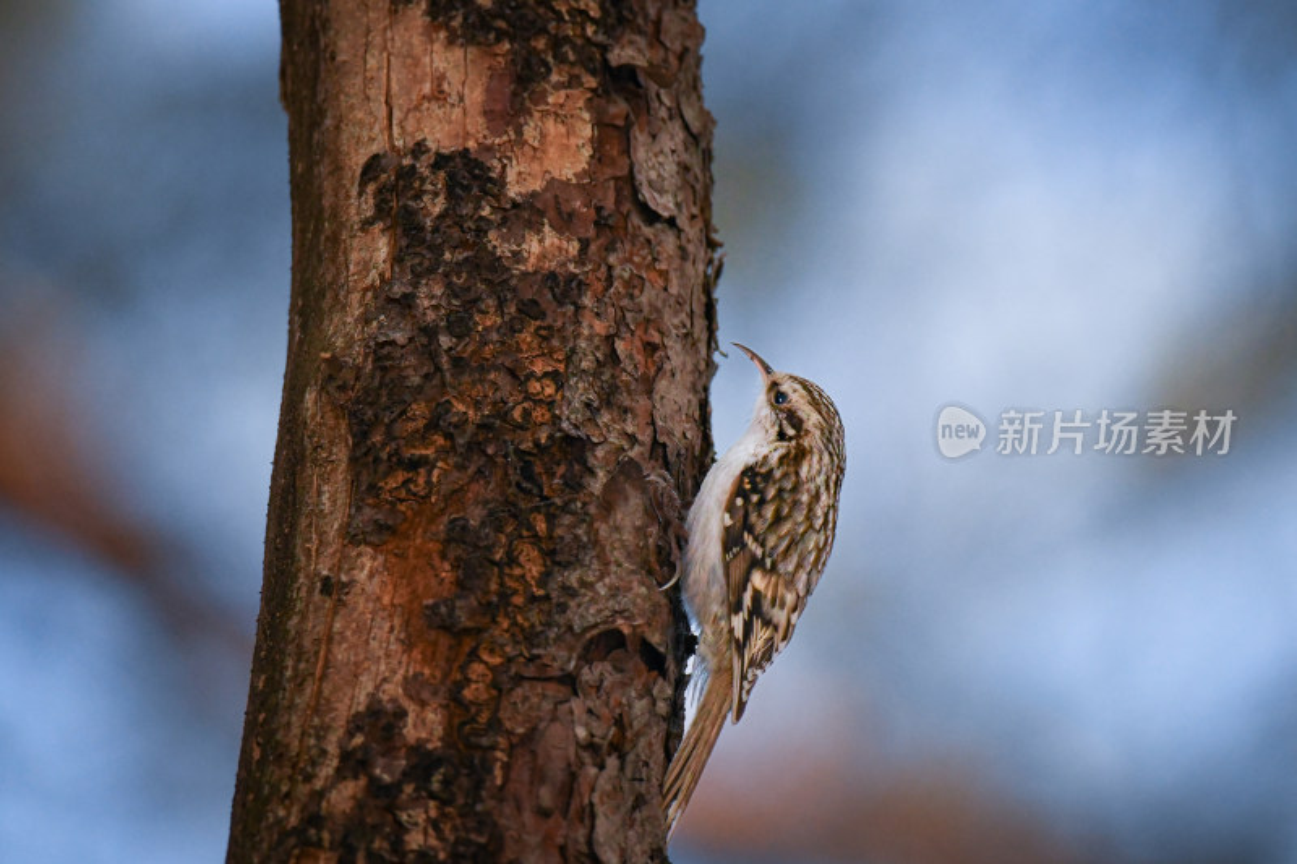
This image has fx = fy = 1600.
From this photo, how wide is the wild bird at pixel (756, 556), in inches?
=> 1.4 in.
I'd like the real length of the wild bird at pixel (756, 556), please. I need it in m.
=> 0.118 m.
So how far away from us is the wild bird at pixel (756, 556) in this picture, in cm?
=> 39.7 cm.
